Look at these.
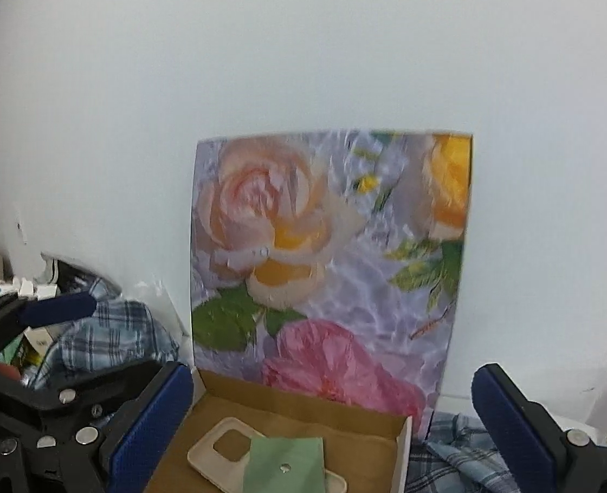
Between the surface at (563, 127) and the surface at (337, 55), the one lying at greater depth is the surface at (337, 55).
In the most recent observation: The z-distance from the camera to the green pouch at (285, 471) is 10 in.
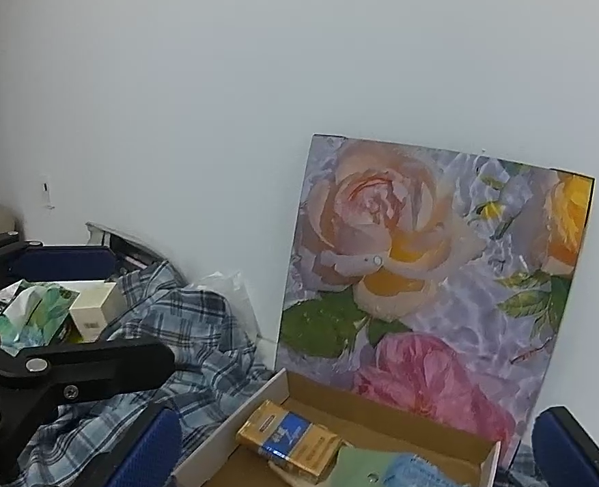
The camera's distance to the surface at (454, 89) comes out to 15 in.
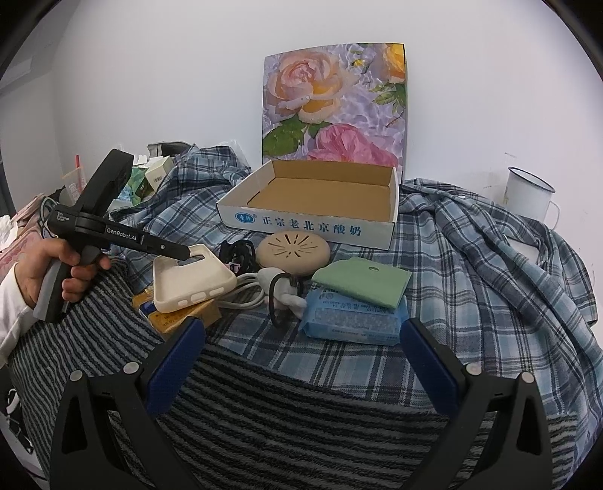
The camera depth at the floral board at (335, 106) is 14 in.
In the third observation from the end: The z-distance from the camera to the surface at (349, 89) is 12 in.
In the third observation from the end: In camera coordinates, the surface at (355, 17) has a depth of 11 in.
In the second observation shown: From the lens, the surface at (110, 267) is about 9 in away.
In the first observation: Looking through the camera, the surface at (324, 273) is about 12 in away.
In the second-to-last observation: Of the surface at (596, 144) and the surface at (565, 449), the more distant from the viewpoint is the surface at (596, 144).
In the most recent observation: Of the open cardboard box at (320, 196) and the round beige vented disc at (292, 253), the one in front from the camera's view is the round beige vented disc.
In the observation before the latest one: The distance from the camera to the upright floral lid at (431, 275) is 15 in.
